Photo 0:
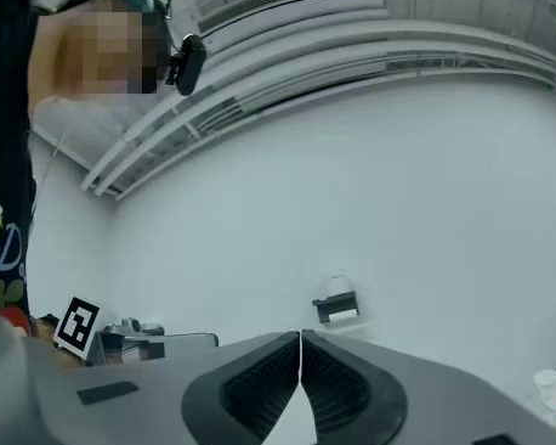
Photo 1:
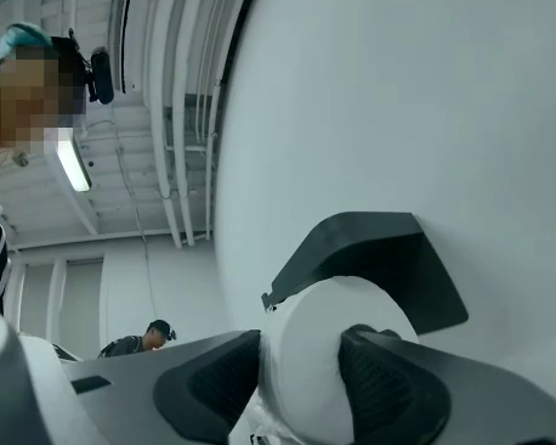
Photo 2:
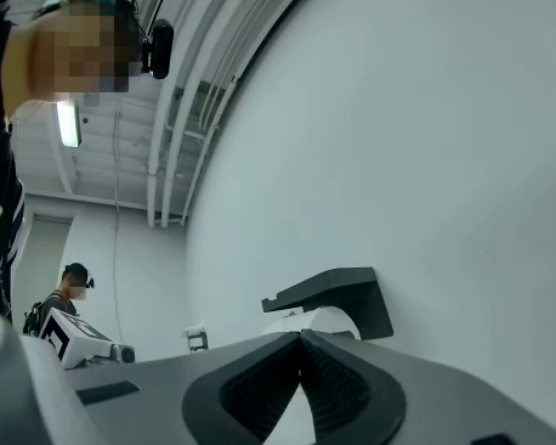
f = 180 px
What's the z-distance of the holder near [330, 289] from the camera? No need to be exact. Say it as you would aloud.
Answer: eighteen centimetres
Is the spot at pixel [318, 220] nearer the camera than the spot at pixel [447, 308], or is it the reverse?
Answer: the spot at pixel [447, 308]
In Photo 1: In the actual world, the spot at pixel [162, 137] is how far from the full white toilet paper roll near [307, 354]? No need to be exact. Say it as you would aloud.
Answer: one hundred fifty-eight centimetres
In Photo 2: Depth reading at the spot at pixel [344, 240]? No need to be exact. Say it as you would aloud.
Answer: twenty-eight centimetres
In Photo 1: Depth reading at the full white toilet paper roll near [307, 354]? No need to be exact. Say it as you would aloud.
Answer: eight centimetres
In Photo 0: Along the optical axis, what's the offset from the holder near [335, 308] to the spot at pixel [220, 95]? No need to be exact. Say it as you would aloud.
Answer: forty-eight centimetres
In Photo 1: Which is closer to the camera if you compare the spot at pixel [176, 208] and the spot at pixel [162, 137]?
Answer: the spot at pixel [162, 137]
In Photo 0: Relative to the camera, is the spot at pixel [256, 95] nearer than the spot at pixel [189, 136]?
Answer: yes
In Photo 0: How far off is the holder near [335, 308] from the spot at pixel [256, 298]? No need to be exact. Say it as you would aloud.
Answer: thirty-seven centimetres
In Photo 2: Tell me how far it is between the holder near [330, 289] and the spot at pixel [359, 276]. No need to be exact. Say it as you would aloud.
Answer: four centimetres
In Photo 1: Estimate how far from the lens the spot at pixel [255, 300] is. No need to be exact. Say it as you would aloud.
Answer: sixty-one centimetres
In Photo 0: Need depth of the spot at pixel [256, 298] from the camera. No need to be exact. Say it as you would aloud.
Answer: eighty-two centimetres
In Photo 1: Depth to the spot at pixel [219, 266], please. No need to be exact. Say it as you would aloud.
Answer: one hundred ninety centimetres
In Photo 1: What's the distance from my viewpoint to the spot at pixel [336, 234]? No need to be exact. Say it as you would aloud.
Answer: nine centimetres
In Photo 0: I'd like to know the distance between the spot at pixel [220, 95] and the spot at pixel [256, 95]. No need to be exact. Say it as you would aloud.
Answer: twenty-seven centimetres
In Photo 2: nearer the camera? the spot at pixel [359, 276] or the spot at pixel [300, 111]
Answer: the spot at pixel [359, 276]
